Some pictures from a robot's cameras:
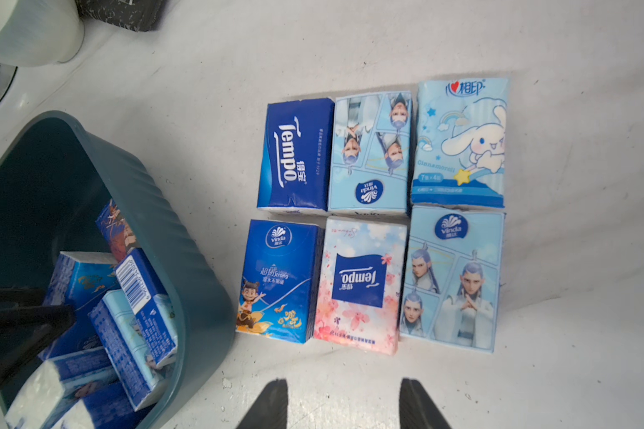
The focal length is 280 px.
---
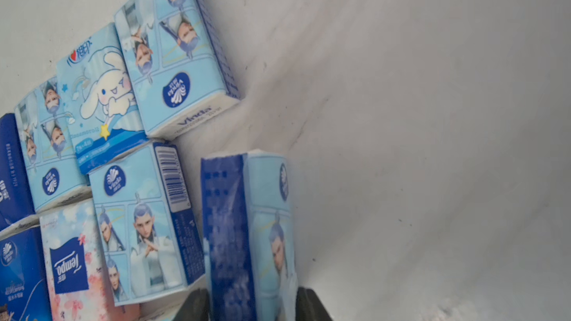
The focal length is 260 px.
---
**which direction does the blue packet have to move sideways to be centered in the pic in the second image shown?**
right

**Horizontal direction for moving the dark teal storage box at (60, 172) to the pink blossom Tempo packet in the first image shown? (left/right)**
right

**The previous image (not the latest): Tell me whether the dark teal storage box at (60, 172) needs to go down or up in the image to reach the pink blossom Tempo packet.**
down

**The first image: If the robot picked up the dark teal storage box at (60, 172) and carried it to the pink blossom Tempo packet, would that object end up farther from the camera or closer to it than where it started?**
closer

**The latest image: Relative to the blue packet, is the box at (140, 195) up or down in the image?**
down

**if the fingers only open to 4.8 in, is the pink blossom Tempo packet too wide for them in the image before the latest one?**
no

